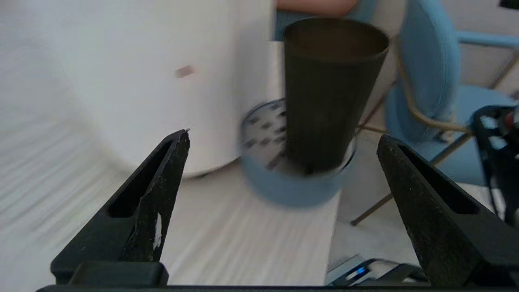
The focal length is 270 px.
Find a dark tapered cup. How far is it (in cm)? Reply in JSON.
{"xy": [330, 93], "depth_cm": 19.2}
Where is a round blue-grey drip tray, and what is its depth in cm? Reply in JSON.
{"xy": [279, 190], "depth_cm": 27.3}
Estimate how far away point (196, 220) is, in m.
0.28
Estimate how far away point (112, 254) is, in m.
0.07
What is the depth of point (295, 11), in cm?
104.0
